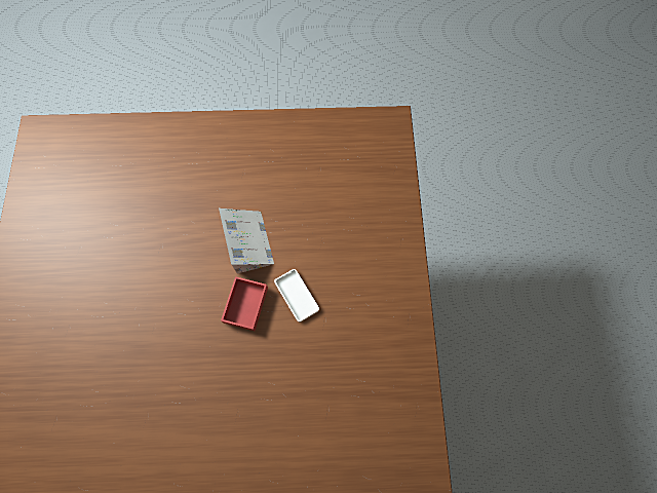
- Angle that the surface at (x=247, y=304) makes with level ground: 0°
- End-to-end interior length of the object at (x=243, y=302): 7.9 centimetres
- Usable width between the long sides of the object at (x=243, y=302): 5.4 centimetres
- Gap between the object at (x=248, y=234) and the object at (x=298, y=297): 3.0 centimetres
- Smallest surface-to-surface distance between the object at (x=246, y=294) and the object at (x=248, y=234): 1.2 centimetres
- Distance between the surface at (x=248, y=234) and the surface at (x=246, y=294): 11.3 centimetres
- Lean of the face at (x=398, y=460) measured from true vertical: 90°
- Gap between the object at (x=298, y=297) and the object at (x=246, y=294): 1.5 centimetres
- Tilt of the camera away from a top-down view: 19°
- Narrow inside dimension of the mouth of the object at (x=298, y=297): 4.2 centimetres
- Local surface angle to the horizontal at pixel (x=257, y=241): 40°
